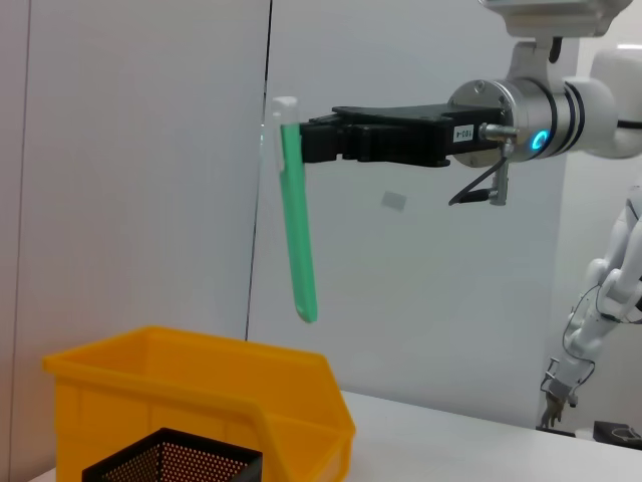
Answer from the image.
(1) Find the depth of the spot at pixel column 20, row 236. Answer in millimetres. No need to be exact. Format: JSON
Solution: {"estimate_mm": 500}
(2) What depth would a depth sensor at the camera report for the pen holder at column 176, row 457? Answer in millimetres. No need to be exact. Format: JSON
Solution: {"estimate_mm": 380}
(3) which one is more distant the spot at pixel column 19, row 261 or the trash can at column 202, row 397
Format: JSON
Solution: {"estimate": "spot at pixel column 19, row 261"}
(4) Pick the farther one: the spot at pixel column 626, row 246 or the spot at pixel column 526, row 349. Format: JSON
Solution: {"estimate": "spot at pixel column 626, row 246"}
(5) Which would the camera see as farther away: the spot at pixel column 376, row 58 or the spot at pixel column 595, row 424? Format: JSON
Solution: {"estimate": "spot at pixel column 595, row 424"}
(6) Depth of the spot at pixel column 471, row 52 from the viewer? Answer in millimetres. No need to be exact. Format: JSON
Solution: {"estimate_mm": 755}
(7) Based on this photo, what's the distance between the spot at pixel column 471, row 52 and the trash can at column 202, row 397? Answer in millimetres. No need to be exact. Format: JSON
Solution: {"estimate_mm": 547}
